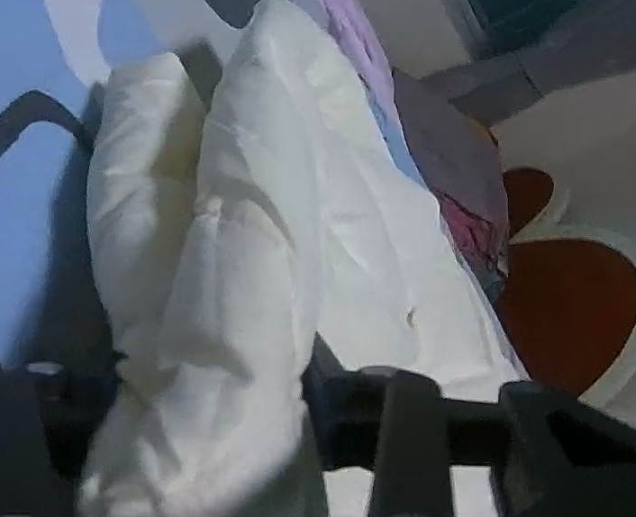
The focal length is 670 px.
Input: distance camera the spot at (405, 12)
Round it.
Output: Maybe 202 cm.
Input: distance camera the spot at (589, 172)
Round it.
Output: Maybe 220 cm.
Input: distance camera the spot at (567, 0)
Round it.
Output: Maybe 204 cm.
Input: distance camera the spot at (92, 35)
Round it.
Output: Maybe 24 cm.
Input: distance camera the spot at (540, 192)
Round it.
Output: Maybe 216 cm.
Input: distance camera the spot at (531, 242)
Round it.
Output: Maybe 203 cm.
